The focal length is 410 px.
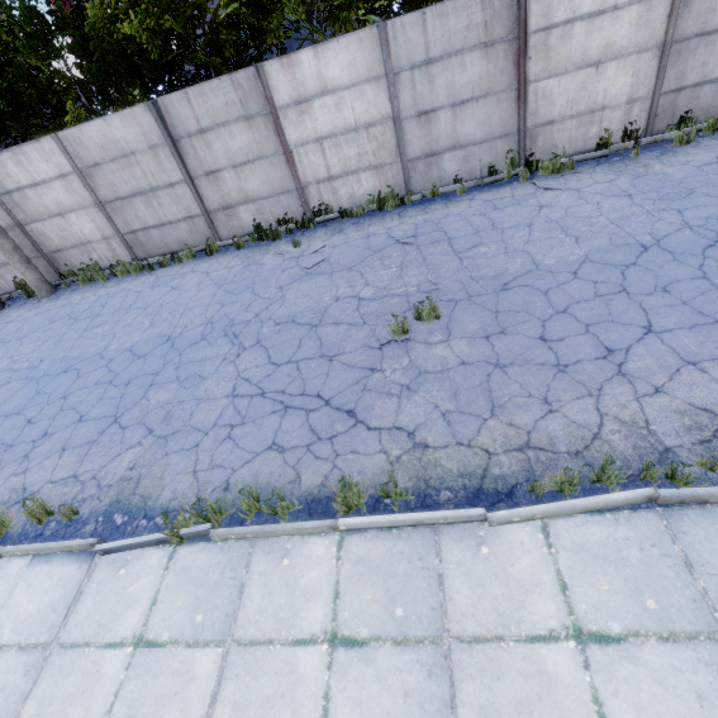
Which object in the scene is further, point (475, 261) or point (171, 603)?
point (475, 261)

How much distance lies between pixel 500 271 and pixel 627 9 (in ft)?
21.0

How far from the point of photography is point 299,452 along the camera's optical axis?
5.24 metres

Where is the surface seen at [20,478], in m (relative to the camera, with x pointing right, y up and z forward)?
(-5.30, -1.87, 6.27)

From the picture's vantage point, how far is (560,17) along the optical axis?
28.0 ft

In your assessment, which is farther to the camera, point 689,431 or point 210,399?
point 210,399

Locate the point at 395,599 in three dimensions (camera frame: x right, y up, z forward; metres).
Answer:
(0.33, -2.18, 3.64)

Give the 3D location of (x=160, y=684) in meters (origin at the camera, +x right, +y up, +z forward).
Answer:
(-1.79, -2.93, 3.57)

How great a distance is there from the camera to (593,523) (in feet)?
12.2

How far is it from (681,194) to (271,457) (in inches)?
344

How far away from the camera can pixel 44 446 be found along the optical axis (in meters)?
6.74

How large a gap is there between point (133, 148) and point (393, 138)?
681cm

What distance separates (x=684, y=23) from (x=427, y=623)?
12242mm

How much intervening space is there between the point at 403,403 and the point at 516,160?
779 cm

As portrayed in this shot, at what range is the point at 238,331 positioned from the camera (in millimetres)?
8007

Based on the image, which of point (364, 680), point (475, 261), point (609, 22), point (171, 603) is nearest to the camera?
point (364, 680)

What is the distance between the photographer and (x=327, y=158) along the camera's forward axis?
10714 mm

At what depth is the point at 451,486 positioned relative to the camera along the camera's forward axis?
4.34 metres

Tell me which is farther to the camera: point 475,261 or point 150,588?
point 475,261

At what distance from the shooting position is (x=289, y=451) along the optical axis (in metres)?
5.30

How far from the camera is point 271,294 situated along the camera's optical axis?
29.0 ft

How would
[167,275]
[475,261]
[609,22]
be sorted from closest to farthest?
[475,261] < [609,22] < [167,275]

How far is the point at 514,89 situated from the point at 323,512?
10225mm
